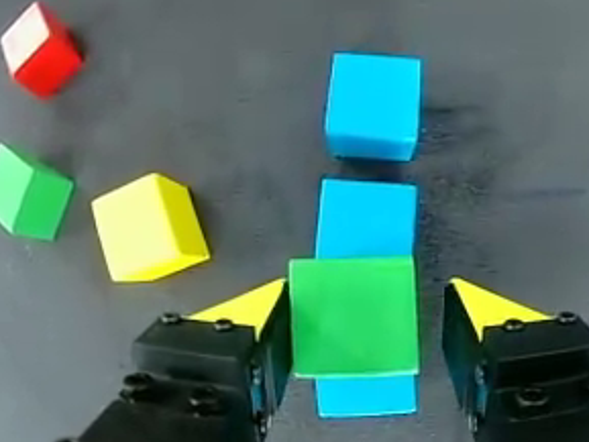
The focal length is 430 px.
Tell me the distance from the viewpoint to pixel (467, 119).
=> 15.7 cm
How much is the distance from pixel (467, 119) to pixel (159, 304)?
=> 14.6 cm
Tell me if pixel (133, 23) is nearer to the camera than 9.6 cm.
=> No
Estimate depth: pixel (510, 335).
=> 7.4 cm
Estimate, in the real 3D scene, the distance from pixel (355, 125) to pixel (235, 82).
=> 6.6 cm
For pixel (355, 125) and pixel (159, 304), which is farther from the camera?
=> Pixel (159, 304)
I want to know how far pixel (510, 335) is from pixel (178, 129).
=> 15.0 cm
